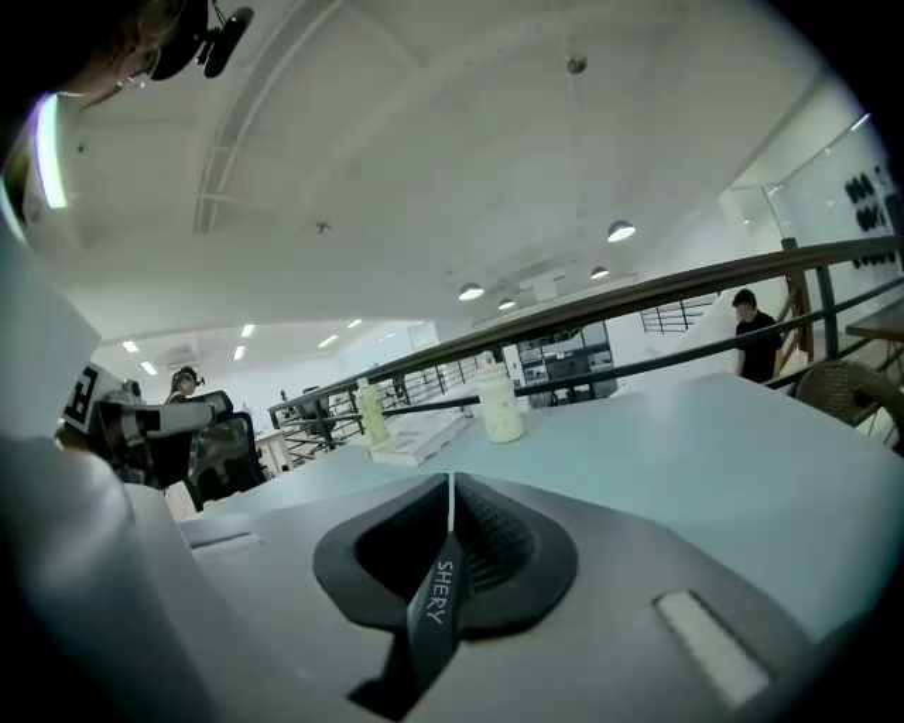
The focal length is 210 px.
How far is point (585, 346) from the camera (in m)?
6.83
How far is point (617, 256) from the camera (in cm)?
490.4
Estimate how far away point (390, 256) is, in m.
4.05
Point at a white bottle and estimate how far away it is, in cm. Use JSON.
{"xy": [503, 422], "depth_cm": 43.3}
